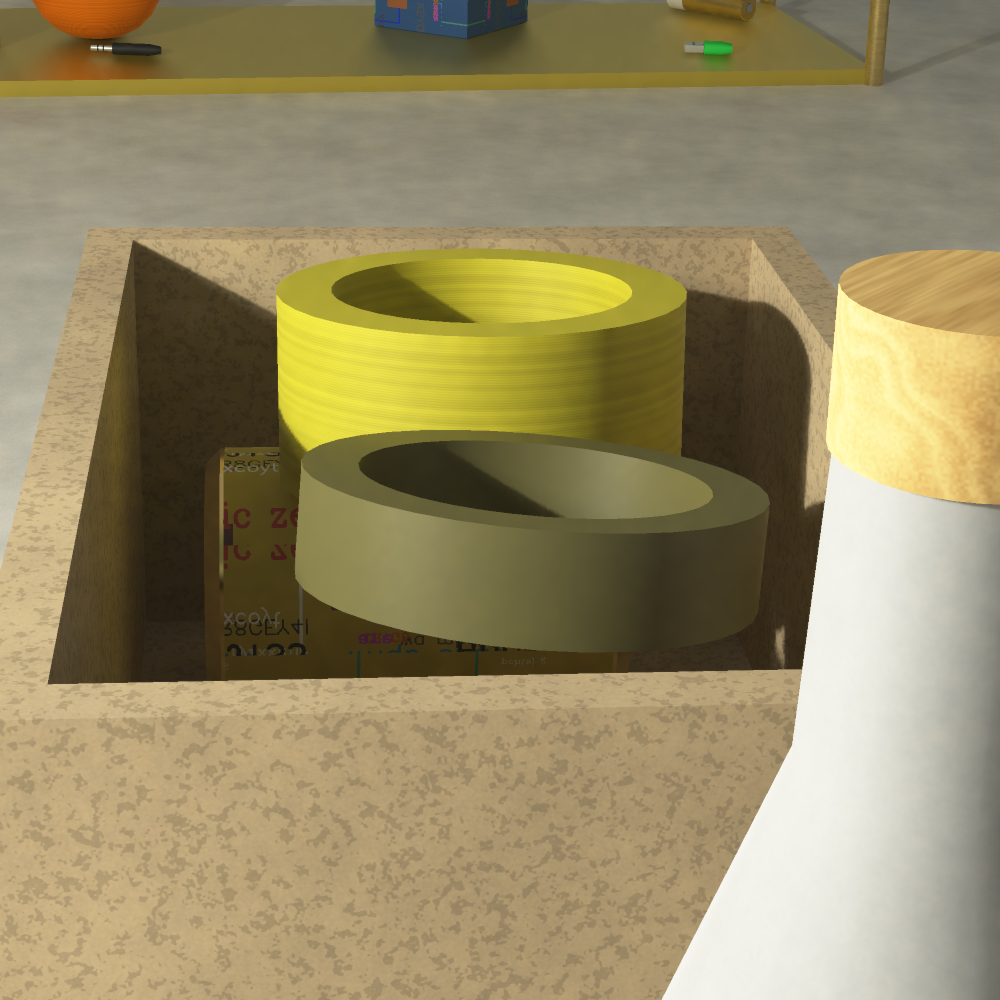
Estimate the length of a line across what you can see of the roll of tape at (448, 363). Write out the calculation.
Actual size ≈ 10.1 cm
Opposite edges: (278, 382), (684, 337)
Size in pixels = √((684 - 278)² + (382 - 337)²) = 408 px
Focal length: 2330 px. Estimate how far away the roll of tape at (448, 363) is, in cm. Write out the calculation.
Depth = focal length · actual size / size in pixels = 2330 · 10.1 / 408 = 57.7 cm
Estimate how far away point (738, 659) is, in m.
0.675
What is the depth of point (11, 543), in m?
0.447
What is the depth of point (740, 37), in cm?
152.6
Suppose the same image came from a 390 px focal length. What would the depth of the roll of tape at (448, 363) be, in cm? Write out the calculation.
Depth = focal length · actual size / size in pixels = 390 · 10.1 / 408 = 9.7 cm
